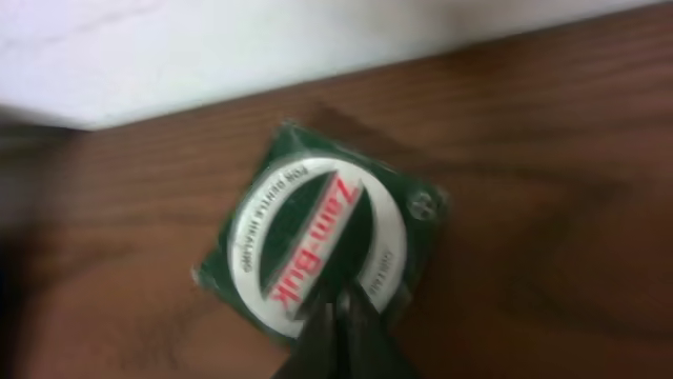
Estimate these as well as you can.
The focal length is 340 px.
Estimate how far from the lens the spot at (615, 337) is. (Unit: cm) Round it.
I'd estimate 10 cm.
Which sits closer to the camera, the spot at (400, 332) or the spot at (194, 135), in this frame?
The closer one is the spot at (400, 332).
What distance separates the spot at (546, 90) from the camera? (Unit: cm) Round it.
12 cm from the camera.
How much farther from the camera is the spot at (355, 59) than the spot at (331, 337)? (Unit: cm) Round it.
Approximately 8 cm.
Where along the depth axis is the spot at (22, 251), counting from the camera? (Unit: cm) Round it.
15 cm.
